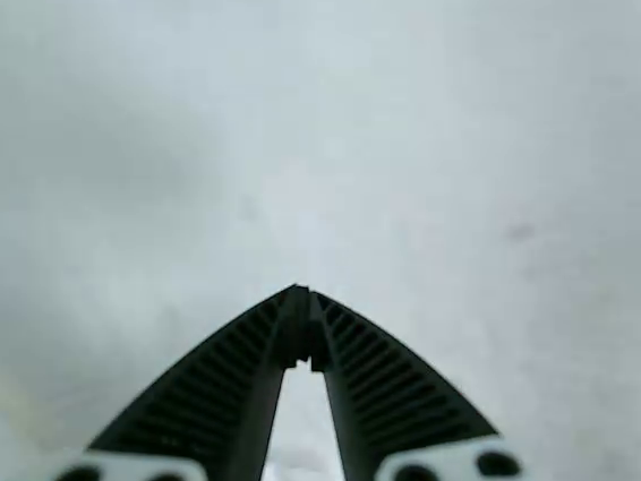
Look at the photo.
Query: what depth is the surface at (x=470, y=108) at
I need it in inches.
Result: 6.5 inches
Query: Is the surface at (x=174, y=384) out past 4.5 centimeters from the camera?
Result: Yes
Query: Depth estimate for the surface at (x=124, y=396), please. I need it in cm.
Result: 19.7 centimeters
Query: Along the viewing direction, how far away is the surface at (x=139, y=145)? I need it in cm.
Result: 17.3 centimeters
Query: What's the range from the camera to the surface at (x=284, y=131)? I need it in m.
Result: 0.169 meters
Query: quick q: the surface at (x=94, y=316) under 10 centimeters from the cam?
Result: No
